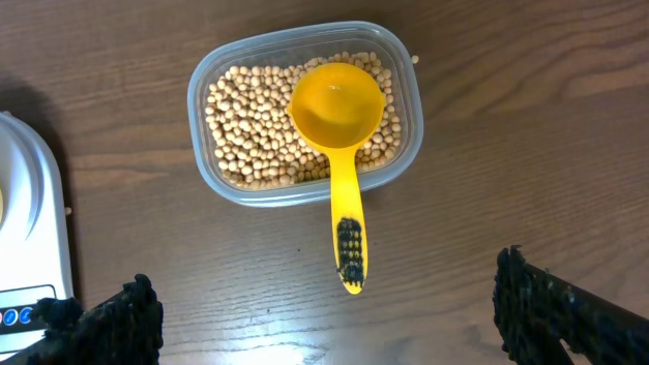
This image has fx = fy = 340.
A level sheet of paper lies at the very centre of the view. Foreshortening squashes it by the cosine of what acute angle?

approximately 1 deg

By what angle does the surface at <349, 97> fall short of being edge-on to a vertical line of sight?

approximately 72 deg

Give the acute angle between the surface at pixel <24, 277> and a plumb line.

approximately 85 deg

